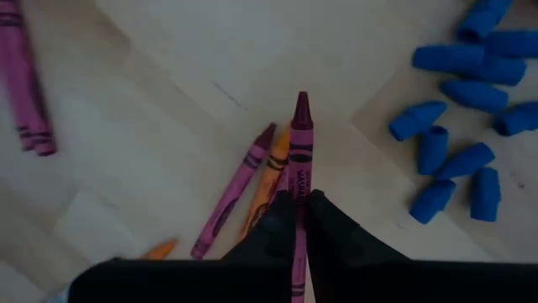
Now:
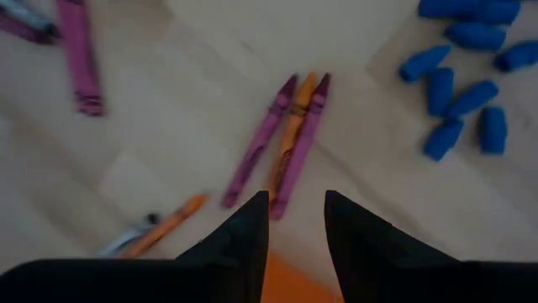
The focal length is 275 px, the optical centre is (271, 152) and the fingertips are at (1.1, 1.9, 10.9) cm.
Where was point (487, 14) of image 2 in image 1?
[491, 72]
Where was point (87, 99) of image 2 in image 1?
[33, 137]
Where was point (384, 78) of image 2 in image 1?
[372, 132]
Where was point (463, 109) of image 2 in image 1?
[456, 171]
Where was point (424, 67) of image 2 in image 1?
[418, 127]
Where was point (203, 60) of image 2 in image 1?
[169, 100]
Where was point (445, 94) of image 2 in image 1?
[437, 156]
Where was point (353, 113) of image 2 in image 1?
[337, 167]
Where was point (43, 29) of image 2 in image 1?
out of view
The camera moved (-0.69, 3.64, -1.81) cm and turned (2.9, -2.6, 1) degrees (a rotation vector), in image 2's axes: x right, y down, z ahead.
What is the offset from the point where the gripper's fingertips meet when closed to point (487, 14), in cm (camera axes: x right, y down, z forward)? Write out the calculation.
In image 1: (491, 72)
Lens distortion: small
Corrected for the turn = (491, 72) rotated by (-2.9, 2.6, -1) degrees = (508, 80)
Shift in y = 80 - 14 = 66 px
Pixels from centre = 80 - 152 = -72 px
Depth = (focal length · move down - pixels from centre · move ahead) / shift = (275 · 3.64 - (-72) · (-1.81)) / 66 = (1001 - 130.32) / 66 = 870.68 / 66 = 13.2 cm
Right of the camera ≈ 10.5 cm
Down from the camera ≈ -6.7 cm
Offset = (right, down, depth) - fingertips = (10.5, -6.7, 13.2) - (1.1, 1.9, 10.9) = (9.4, -8.6, 2.3) cm
Would the fingertips close on that exact spot? no
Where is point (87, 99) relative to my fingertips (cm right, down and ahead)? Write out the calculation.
In image 1: (33, 137)
Lens distortion: small
Corrected for the turn = (33, 137) rotated by (-2.9, 2.6, -1) degrees = (54, 155)
Shift in y = 155 - 99 = 56 px
Pixels from centre = 155 - 152 = 3 px
Depth = (focal length · move down - pixels from centre · move ahead) / shift = (275 · 3.64 - 3 · (-1.81)) / 56 = (1001 - (-5.43)) / 56 = 1006.43 / 56 = 18.0 cm
Right of the camera ≈ -12.2 cm
Down from the camera ≈ -3.5 cm
Offset = (right, down, depth) - fingertips = (-12.2, -3.5, 18.0) - (1.1, 1.9, 10.9) = (-13.3, -5.4, 7.1) cm
Would the fingertips close on that exact spot? no
